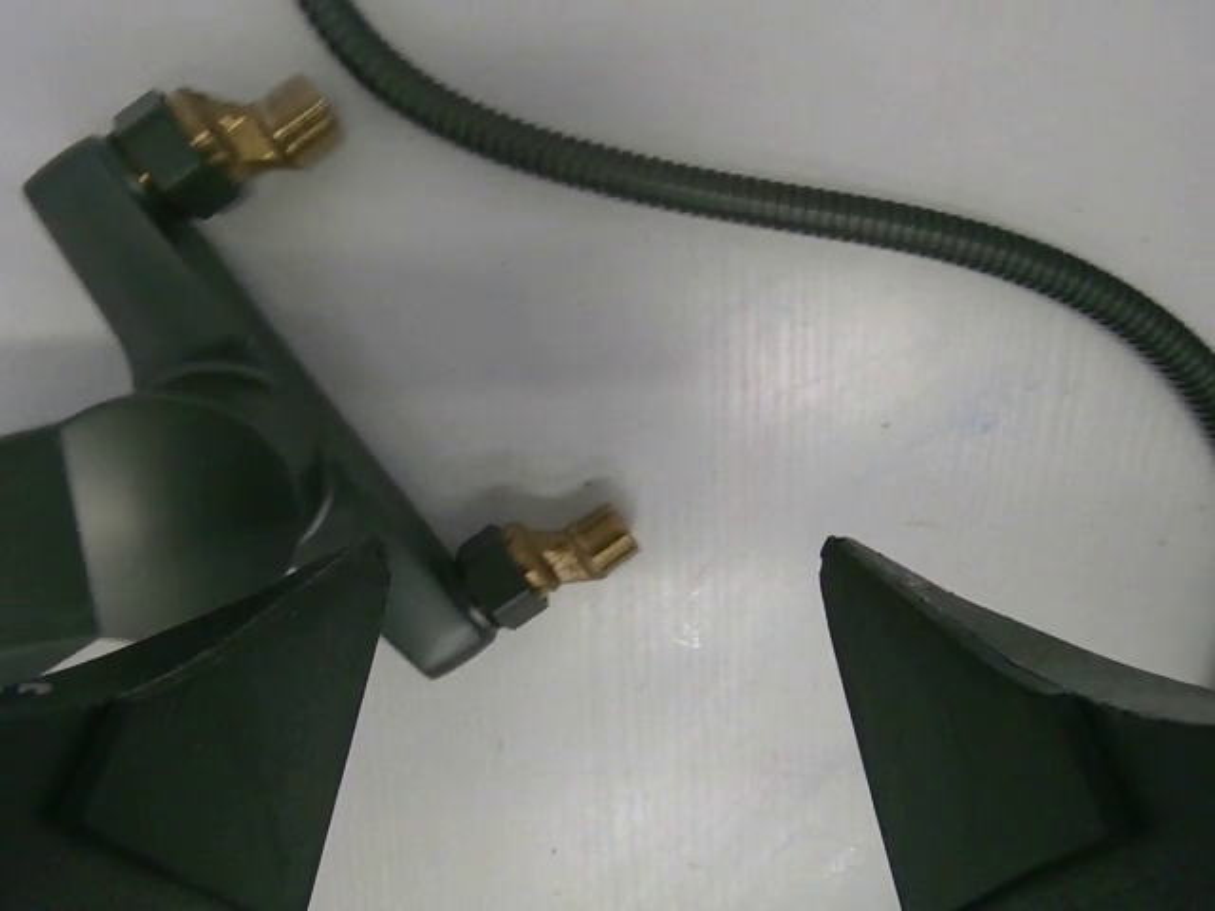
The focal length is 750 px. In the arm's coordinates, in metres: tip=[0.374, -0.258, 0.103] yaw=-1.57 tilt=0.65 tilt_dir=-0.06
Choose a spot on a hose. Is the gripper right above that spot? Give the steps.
Hose: pixel (507, 141)
Going straight down, the gripper lands at: (594, 455)
Error right in the image ≈ -0.023 m
Error up in the image ≈ 0.091 m
Image right, in the arm's axes = (cos(yaw), sin(yaw)) = (cos(-1.57), sin(-1.57)) = (0.001, -1.000)
Image up, in the arm's axes = (-sin(yaw), cos(yaw)) = (1.000, 0.001)
Move = error right * image right + error up * image up = -0.023 * (0.001, -1.000) + 0.091 * (1.000, 0.001) = (0.091, 0.023) m
New position = tip + move = (0.374, -0.258) + (0.091, 0.023) = (0.465, -0.235) m
Distance to move = sqrt(0.091^2 + 0.023^2) = 0.094 m
Lined up (within 0.02 m)? 0.094 >= 0.02, so no
